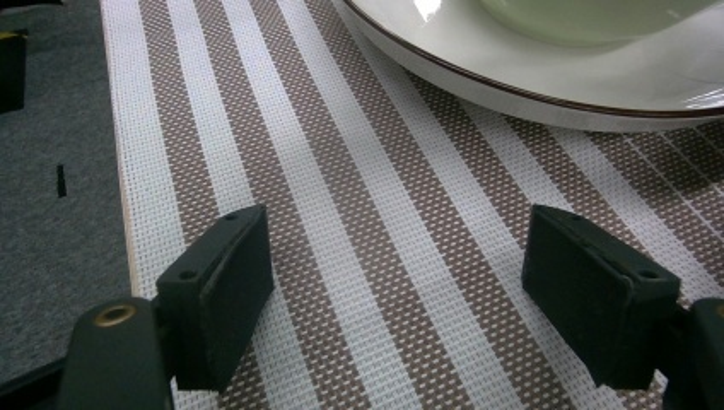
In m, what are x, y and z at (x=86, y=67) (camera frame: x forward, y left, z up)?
(1.076, 0.808, 0.402)

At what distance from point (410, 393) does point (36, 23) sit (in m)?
1.627

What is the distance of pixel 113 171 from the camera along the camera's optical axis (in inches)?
35.67

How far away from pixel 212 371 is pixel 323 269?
4.5 centimetres

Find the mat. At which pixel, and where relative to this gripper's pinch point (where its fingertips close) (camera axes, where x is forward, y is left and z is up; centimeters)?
(357, 212), offset (0.1, 1.2, 0.4)

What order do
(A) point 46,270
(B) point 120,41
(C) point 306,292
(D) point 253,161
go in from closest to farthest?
(C) point 306,292 < (D) point 253,161 < (B) point 120,41 < (A) point 46,270

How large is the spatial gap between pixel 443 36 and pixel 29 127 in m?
1.239

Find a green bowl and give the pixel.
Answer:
[596,12]

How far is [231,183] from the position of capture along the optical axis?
4.66 inches

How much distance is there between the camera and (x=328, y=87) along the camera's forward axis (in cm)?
13.9

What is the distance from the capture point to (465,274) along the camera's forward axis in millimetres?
105

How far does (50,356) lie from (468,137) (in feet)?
2.980

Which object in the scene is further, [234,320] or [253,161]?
[253,161]

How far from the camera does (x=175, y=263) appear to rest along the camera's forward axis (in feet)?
0.219

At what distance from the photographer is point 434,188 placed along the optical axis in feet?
0.387

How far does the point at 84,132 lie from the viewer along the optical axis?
0.964m

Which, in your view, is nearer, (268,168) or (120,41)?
(268,168)

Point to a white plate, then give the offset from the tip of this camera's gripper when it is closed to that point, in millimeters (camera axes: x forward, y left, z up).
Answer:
(528,72), offset (26, -52, 56)

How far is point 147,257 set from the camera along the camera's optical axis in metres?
0.107

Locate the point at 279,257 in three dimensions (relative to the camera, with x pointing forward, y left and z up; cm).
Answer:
(10.7, 2.4, -1.5)
